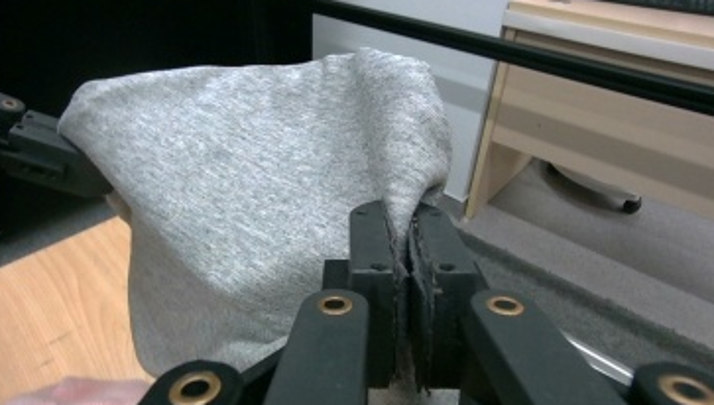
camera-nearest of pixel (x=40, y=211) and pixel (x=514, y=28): pixel (x=514, y=28)
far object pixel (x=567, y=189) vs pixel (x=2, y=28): pixel (x=567, y=189)
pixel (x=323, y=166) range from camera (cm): 16.0
